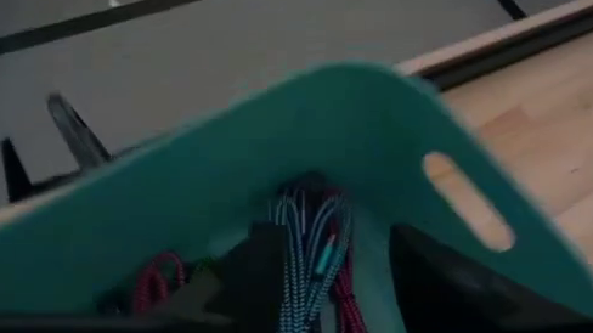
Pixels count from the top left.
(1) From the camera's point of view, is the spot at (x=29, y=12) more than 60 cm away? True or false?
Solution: True
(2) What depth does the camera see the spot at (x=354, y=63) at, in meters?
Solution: 0.192 m
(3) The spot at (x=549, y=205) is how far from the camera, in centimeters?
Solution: 30.5 cm
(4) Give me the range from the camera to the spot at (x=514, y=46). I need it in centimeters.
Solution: 35.5 cm
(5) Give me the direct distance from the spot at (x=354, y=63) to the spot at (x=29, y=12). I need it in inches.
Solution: 62.7 in
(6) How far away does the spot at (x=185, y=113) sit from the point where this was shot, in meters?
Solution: 1.268 m
